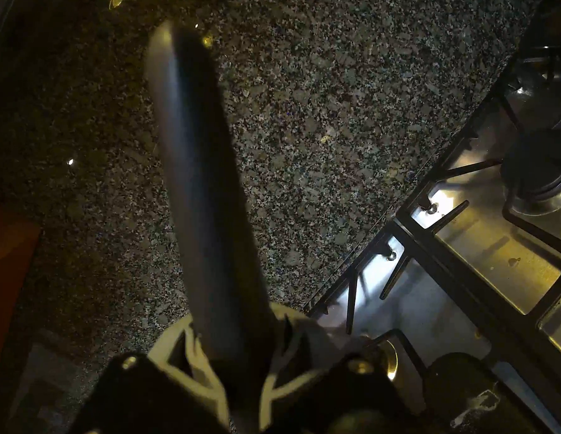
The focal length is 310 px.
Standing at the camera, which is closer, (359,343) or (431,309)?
(431,309)

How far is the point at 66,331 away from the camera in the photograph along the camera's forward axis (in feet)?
1.681

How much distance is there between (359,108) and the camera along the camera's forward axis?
0.440 meters

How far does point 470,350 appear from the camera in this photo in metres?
0.253

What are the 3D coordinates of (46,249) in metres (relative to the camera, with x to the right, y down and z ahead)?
(-0.389, 0.054, 0.448)

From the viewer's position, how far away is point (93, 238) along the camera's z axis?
1.489ft

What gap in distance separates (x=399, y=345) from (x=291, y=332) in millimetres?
263

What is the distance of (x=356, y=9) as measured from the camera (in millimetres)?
391

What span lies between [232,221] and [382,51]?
0.436 m

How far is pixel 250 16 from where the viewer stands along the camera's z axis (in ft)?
1.234

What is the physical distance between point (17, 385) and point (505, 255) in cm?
93.2

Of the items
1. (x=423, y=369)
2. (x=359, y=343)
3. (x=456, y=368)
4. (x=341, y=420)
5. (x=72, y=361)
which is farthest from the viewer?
(x=72, y=361)

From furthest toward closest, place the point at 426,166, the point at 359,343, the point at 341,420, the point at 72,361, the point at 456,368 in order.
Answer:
the point at 72,361, the point at 426,166, the point at 359,343, the point at 456,368, the point at 341,420

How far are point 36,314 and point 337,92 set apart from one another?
25.72 inches

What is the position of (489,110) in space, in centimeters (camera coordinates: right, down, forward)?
(27.1, -13.6, 37.8)

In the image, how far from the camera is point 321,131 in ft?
1.459

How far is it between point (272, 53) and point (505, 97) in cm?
30.7

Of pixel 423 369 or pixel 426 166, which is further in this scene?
pixel 426 166

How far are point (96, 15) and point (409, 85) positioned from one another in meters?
0.443

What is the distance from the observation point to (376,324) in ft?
1.201

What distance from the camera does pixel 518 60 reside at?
37.0cm

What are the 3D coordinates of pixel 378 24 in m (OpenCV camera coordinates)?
(0.138, -0.262, 0.402)

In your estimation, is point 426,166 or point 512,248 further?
point 426,166
